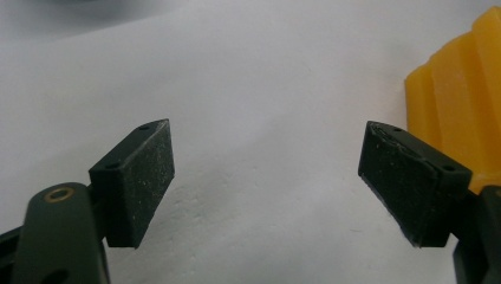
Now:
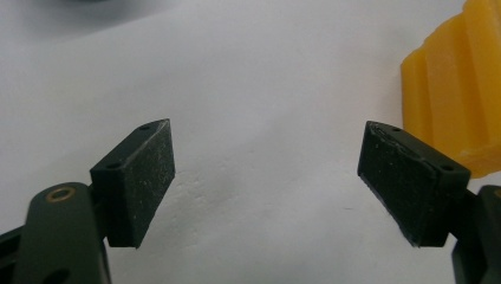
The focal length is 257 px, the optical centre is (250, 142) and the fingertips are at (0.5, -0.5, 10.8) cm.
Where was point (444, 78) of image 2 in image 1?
[453, 97]
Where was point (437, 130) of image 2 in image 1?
[448, 149]
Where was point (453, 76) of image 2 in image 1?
[464, 95]
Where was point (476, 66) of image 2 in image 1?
[490, 87]
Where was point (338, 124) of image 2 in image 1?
[341, 137]
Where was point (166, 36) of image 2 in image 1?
[166, 38]
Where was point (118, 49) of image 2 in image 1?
[114, 50]
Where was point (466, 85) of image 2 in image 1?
[479, 106]
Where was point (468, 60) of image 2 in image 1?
[480, 81]
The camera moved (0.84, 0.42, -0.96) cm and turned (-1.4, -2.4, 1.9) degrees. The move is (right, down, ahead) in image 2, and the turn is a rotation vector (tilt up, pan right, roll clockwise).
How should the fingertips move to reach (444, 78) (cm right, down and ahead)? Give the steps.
Same point in image 1: (453, 97)
Lens distortion: small
With the camera's turn undone = (453, 97) rotated by (1.4, 2.4, -1.9) degrees = (470, 82)
Parallax in x = 470 - 444 = 26 px
Pixels from centre = 470 - 250 = 220 px
Depth = (focal length × move right - pixels from centre × move ahead) / parallax = (257 × 0.84 - 220 × (-0.96)) / 26 = (215.88 - (-211.2)) / 26 = 427.08 / 26 = 16.4 cm
Right of the camera = (x - centre x) × depth / focal length = (444 - 250) × 16.4 / 257 = 12.4 cm
Down from the camera = (y - centre y) × depth / focal length = (78 - 142) × 16.4 / 257 = -4.1 cm
From the fingertips = (right, down, depth) - fingertips = (12.4, -4.1, 16.4) - (0.5, -0.5, 10.8) = (11.9, -3.6, 5.6) cm
Is that point where the fingertips would close? no
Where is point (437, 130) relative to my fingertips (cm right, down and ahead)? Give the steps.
Same point in image 1: (448, 149)
Lens distortion: small
With the camera's turn undone = (448, 149) rotated by (1.4, 2.4, -1.9) degrees = (466, 136)
Parallax in x = 466 - 437 = 29 px
Pixels from centre = 466 - 250 = 216 px
Depth = (focal length × move right - pixels from centre × move ahead) / parallax = (257 × 0.84 - 216 × (-0.96)) / 29 = (215.88 - (-207.36)) / 29 = 423.24 / 29 = 14.6 cm
Right of the camera = (x - centre x) × depth / focal length = (437 - 250) × 14.6 / 257 = 10.6 cm
Down from the camera = (y - centre y) × depth / focal length = (130 - 142) × 14.6 / 257 = -0.7 cm
From the fingertips = (right, down, depth) - fingertips = (10.6, -0.7, 14.6) - (0.5, -0.5, 10.8) = (10.1, -0.2, 3.8) cm
Is that point where the fingertips would close? no
